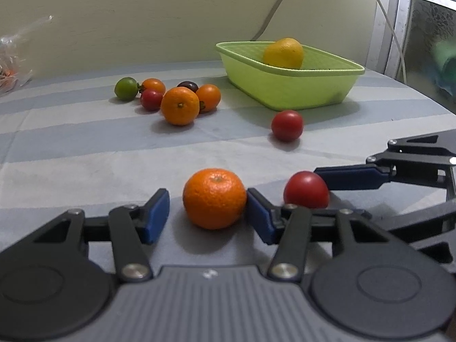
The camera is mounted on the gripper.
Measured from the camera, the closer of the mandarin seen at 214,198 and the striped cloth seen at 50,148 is the mandarin.
